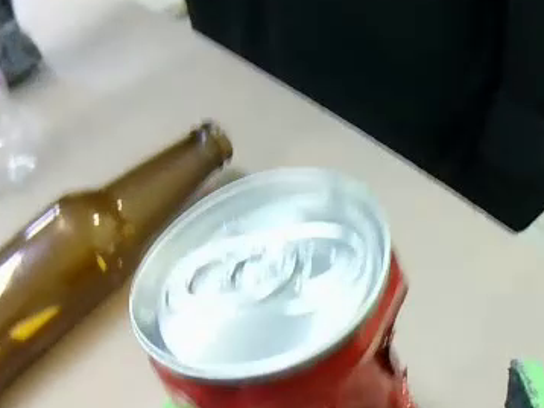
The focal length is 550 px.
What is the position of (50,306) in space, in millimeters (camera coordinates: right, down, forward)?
(-107, 48, 248)

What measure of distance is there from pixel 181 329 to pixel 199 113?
30.6 centimetres

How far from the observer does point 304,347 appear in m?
0.091

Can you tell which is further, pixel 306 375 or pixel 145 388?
pixel 145 388

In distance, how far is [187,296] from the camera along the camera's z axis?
106 millimetres

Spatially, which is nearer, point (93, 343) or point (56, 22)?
point (93, 343)

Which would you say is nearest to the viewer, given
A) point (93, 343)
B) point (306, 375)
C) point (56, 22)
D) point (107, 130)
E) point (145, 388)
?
point (306, 375)

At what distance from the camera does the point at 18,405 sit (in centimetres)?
24.7

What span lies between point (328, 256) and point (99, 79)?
0.429m

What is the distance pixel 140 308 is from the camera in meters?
0.105

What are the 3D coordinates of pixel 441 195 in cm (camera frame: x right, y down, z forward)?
(8.8, -0.5, 27.9)

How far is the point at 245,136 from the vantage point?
0.356 meters

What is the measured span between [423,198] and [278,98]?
0.474 feet

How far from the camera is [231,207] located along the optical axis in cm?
11.8

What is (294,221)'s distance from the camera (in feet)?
0.367

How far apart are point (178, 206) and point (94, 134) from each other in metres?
0.156

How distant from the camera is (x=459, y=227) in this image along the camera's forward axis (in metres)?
0.260
